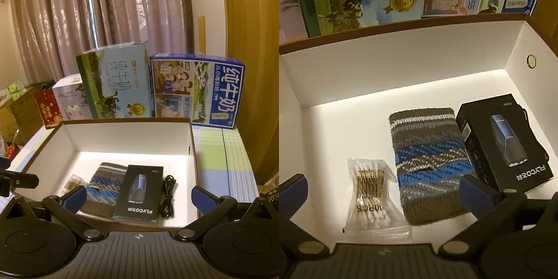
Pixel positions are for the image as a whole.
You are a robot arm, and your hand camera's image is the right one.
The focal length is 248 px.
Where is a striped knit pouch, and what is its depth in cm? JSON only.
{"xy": [427, 158], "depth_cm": 27.1}
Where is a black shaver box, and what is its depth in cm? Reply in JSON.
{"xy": [503, 145], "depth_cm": 25.5}
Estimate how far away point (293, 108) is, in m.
0.288
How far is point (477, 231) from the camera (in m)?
0.067
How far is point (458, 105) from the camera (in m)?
0.342
